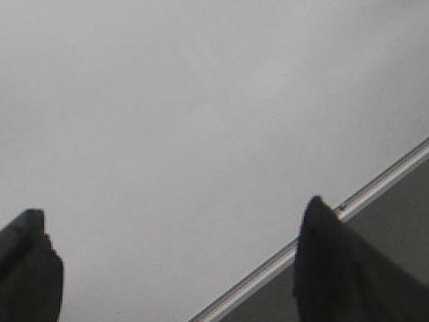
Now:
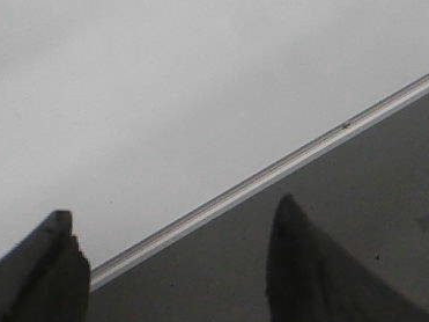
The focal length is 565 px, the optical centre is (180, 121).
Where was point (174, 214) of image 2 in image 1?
[183, 317]
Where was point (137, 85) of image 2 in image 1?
[136, 191]
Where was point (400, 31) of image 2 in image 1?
[380, 112]
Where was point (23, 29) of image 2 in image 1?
[23, 151]
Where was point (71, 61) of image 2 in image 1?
[70, 177]
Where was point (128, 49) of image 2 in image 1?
[125, 158]
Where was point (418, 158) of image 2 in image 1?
[412, 223]
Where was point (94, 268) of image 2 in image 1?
out of view
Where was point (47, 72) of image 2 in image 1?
[48, 189]
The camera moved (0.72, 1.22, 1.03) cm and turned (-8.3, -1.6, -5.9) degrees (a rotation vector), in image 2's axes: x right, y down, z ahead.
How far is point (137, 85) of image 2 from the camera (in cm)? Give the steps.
Match in image 1: (136, 191)
Lens distortion: small
With the camera's turn undone = (136, 191) rotated by (8.3, 1.6, 5.9) degrees = (149, 105)
Parallax in y = 105 - 85 = 20 px
Pixels from centre = 105 - 121 = -16 px
Depth = (focal length * move down - pixels from centre * move ahead) / parallax = (565 * 1.22 - (-16) * 1.03) / 20 = (689.3 - (-16.48)) / 20 = 705.78 / 20 = 35.3 cm
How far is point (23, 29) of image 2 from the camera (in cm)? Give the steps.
Match in image 1: (23, 151)
Lens distortion: small
With the camera's turn undone = (23, 151) rotated by (8.3, 1.6, 5.9) degrees = (41, 54)
Parallax in y = 54 - 29 = 25 px
Pixels from centre = 54 - 121 = -67 px
Depth = (focal length * move down - pixels from centre * move ahead) / parallax = (565 * 1.22 - (-67) * 1.03) / 25 = (689.3 - (-69.01)) / 25 = 758.31 / 25 = 30.3 cm
